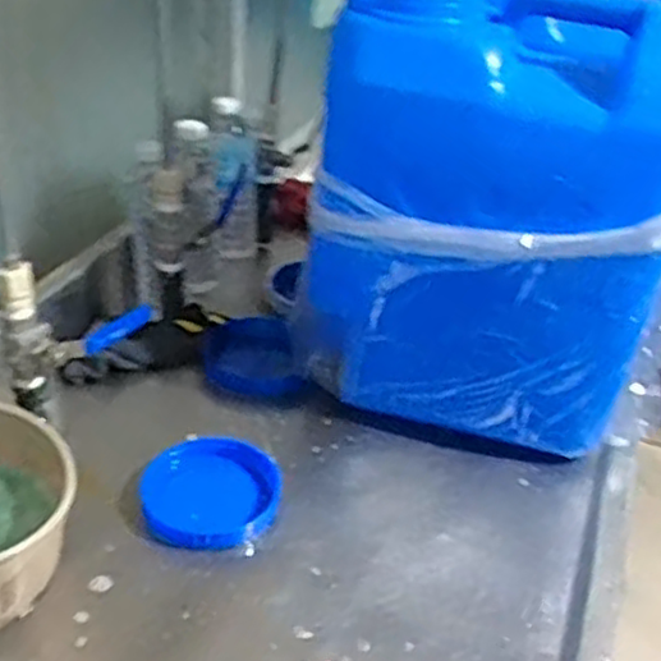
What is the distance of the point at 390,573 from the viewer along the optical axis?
0.715 m

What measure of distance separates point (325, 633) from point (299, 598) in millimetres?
41

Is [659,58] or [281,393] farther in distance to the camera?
[281,393]

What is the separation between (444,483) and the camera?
79.9 centimetres

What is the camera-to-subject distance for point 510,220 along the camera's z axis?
71.4 cm

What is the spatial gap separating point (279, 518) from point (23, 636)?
0.229 m

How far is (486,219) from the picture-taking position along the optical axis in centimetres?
72.6

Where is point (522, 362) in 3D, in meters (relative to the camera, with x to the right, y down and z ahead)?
(0.178, 0.030, 0.780)

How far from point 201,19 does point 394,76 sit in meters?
0.544

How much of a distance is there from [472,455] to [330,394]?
6.24 inches

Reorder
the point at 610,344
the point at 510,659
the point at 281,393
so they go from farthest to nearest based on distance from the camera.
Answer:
1. the point at 281,393
2. the point at 610,344
3. the point at 510,659

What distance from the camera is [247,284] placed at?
116.8 centimetres

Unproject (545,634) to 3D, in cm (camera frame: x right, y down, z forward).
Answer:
(17.4, 24.7, 66.8)

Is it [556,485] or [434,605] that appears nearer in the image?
[434,605]

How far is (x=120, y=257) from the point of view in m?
0.966

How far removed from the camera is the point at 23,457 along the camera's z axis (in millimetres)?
701

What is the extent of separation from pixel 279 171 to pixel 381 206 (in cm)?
39.5

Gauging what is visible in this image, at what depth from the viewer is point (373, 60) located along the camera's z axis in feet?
2.276

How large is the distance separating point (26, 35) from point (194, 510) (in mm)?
994

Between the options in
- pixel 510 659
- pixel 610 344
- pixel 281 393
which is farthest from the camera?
pixel 281 393

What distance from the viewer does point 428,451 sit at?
83.9 centimetres

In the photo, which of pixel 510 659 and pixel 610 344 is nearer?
pixel 510 659

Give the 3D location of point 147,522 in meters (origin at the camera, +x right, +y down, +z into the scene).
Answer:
(-0.159, 0.167, 0.732)
